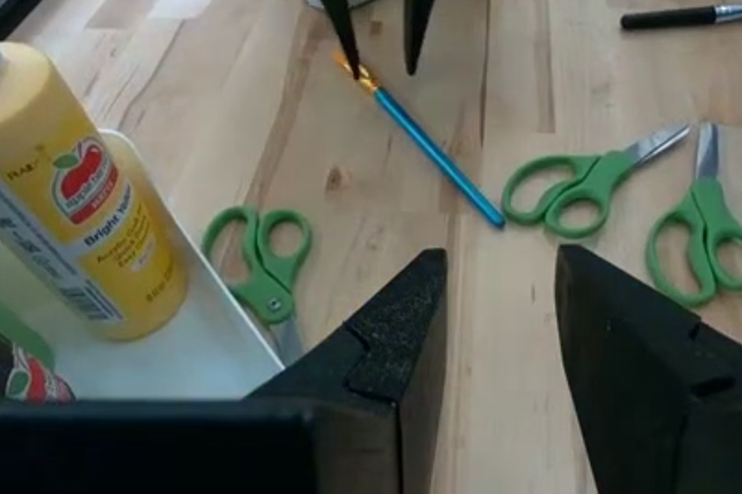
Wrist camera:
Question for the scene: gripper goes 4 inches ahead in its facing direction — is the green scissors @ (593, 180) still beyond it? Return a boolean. true
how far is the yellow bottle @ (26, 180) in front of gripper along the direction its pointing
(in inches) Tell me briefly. 3.3 inches ahead.
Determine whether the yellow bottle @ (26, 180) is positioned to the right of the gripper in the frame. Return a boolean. false
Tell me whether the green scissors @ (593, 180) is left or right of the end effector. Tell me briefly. That's right.
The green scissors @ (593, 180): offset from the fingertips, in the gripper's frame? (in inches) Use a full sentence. The gripper should go 2.7 inches to the right, 2.5 inches down and 8.3 inches forward.
